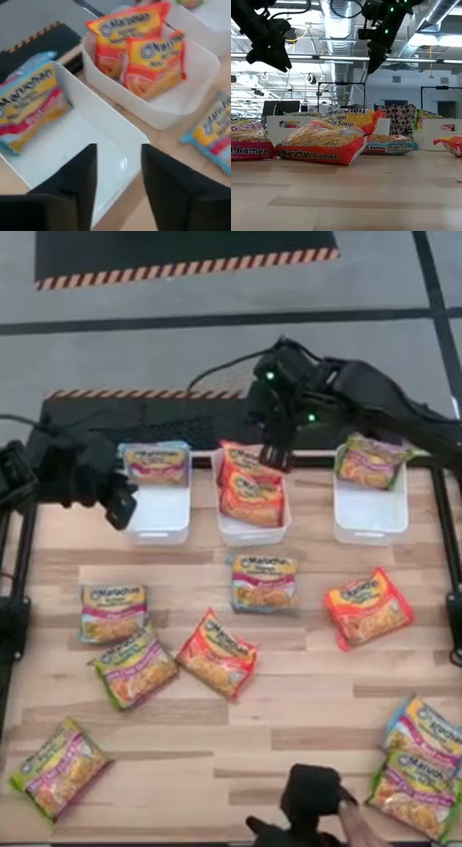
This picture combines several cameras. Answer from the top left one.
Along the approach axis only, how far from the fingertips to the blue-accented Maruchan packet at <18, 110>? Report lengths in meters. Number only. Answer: 0.149
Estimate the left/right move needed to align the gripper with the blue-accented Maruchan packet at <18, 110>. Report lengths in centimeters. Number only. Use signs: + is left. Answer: 11.2
